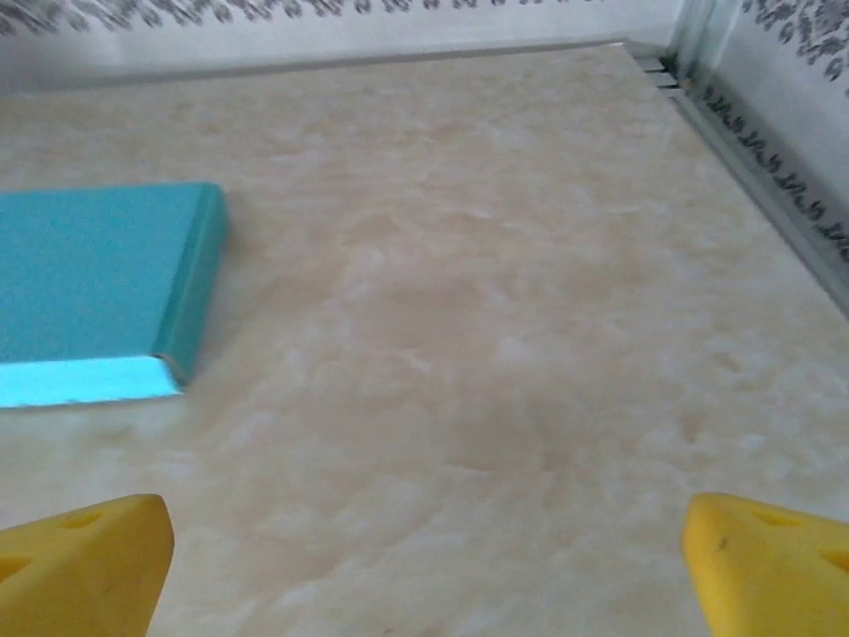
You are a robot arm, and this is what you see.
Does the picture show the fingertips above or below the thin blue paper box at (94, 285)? The fingertips appear below the thin blue paper box at (94, 285) in the picture.
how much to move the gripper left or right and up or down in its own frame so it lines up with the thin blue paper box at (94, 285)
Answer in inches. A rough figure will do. Left: 7 inches and down: 1 inch.
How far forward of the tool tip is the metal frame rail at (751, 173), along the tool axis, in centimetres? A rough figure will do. 34 centimetres.
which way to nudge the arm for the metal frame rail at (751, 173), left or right Right.
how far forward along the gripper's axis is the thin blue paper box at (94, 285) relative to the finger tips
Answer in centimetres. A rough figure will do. 17 centimetres.
